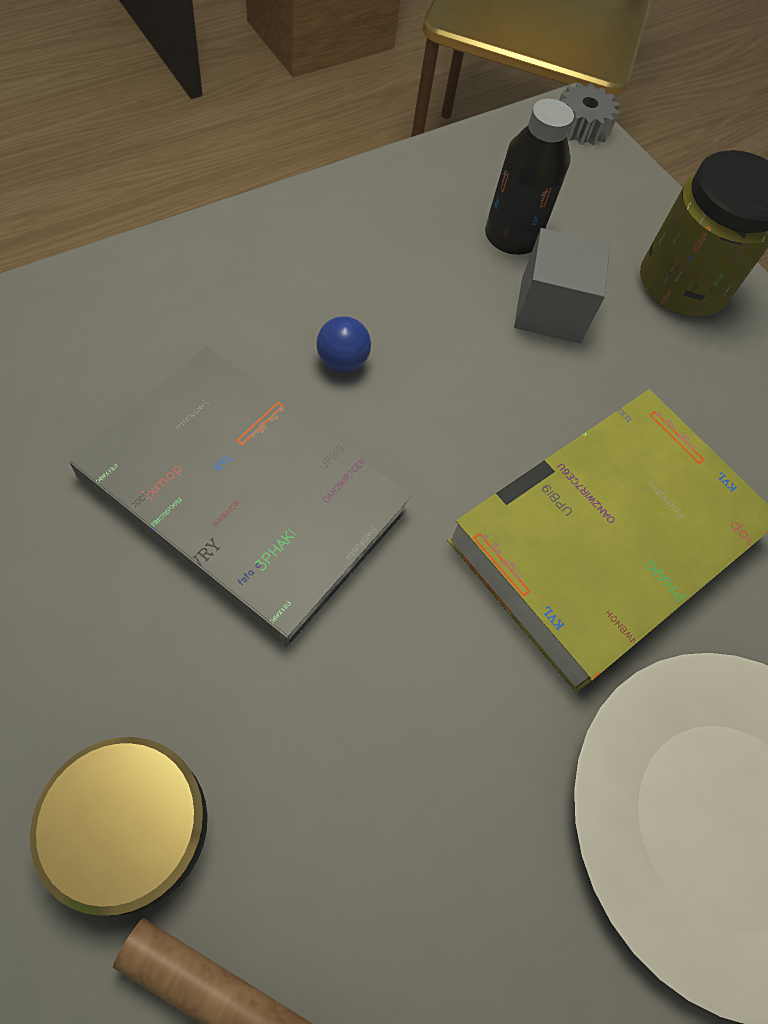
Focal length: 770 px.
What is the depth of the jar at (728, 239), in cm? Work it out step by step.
Real size ≈ 7.5 cm
Edges: (671, 208), (759, 257)
Apparent size = sqrt((759 - 671)^2 + (257 - 208)^2) = 101 px
Depth = focal length * real size / apparent size = 770 * 7.5 / 101 = 57.2 cm
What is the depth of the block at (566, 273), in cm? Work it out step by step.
Real size ≈ 7.5 cm
Edges: (551, 336), (575, 236)
Apparent size = sqrt((575 - 551)^2 + (336 - 236)^2) = 103 px
Depth = focal length * real size / apparent size = 770 * 7.5 / 103 = 56.1 cm
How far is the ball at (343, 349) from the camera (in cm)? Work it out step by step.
Real size ≈ 3.8 cm
Edges: (343, 316), (343, 371)
Apparent size = 371 - 316 = 55 px
Depth = focal length * real size / apparent size = 770 * 3.8 / 55 = 53.2 cm
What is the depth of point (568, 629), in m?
0.469
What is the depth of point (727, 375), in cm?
61.4
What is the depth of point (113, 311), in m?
0.577
